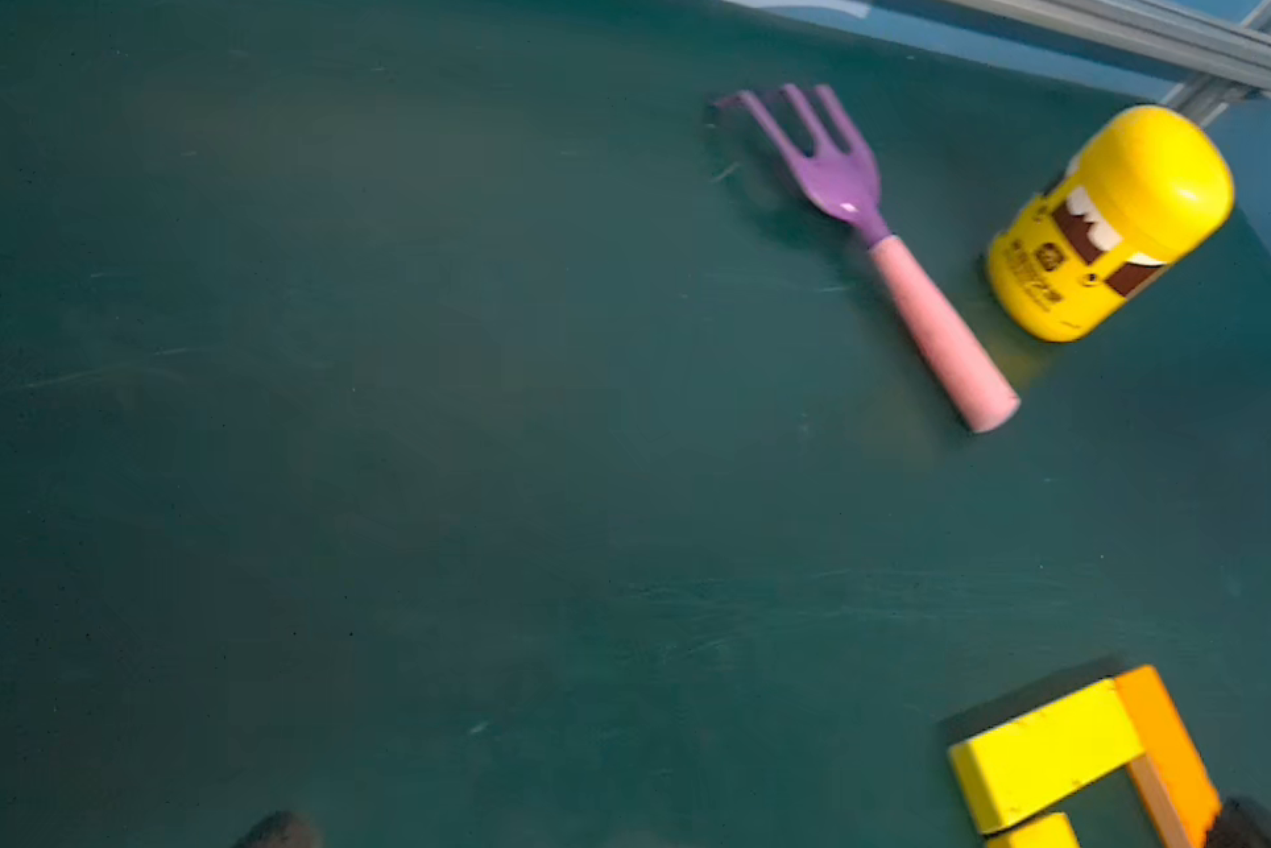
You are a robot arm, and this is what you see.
Of the yellow block @ (1035, 758) and the yellow jar, the one sitting further away is the yellow jar.
The yellow jar is roughly six centimetres across.
